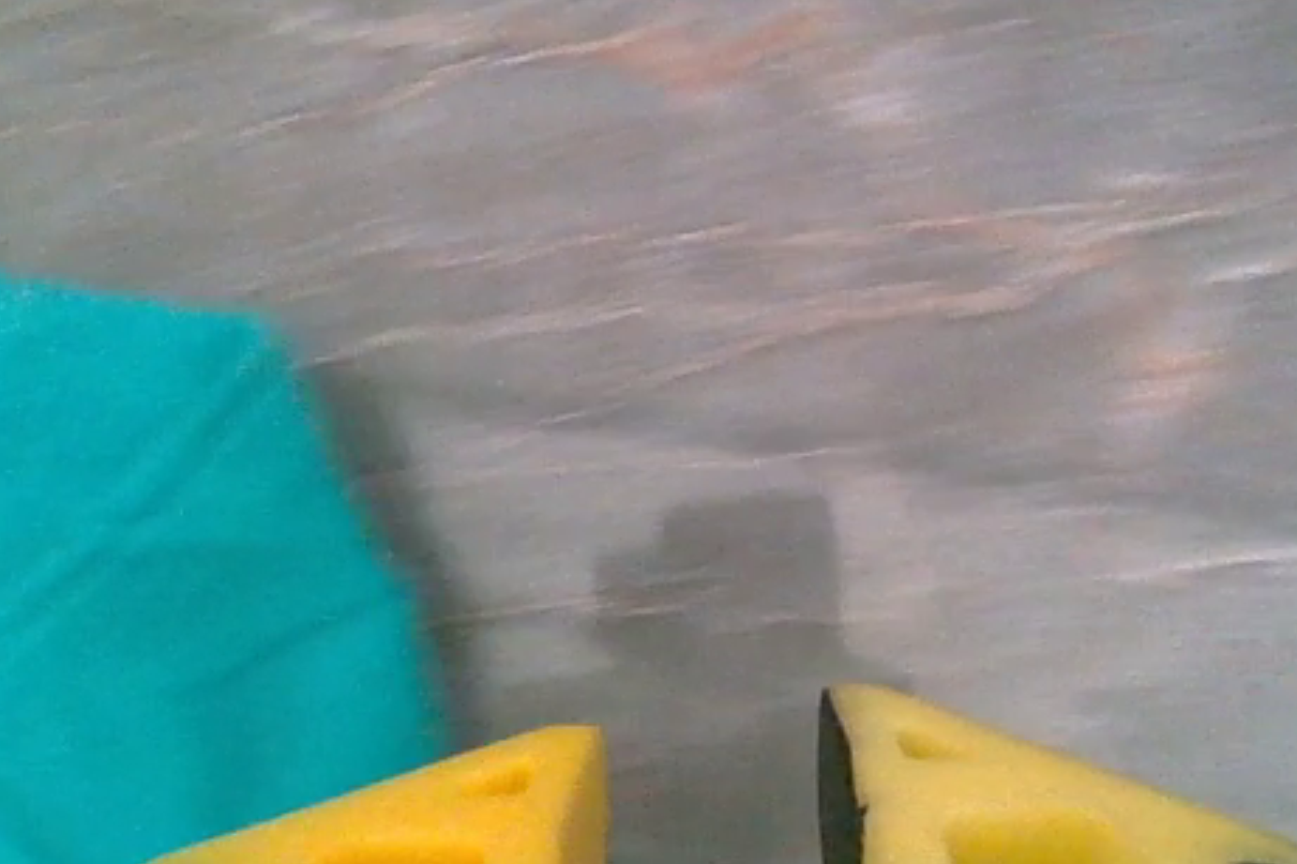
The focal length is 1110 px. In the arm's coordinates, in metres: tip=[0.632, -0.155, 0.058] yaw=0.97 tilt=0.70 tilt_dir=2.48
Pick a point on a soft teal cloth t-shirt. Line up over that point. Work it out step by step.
Soft teal cloth t-shirt: pixel (111, 623)
Going straight down, the gripper lands at: (700, 711)
Offset right in the image ~ -0.069 m
Offset up in the image ~ 0.011 m
Image right, in the arm's axes = (cos(yaw), sin(yaw)) = (cos(0.97), sin(0.97)) = (0.565, 0.825)
Image up, in the arm's axes = (-sin(yaw), cos(yaw)) = (-0.825, 0.565)
Move = offset right * image right + offset up * image up = -0.069 * (0.565, 0.825) + 0.011 * (-0.825, 0.565) = (-0.048, -0.051) m
Target = tip + move = (0.632, -0.155) + (-0.048, -0.051) = (0.584, -0.206) m
Length of the move = sqrt((-0.048)**2 + (-0.051)**2) = 0.070 m
Lined up to begin with (within 0.02 m)? 0.070 >= 0.02, so no
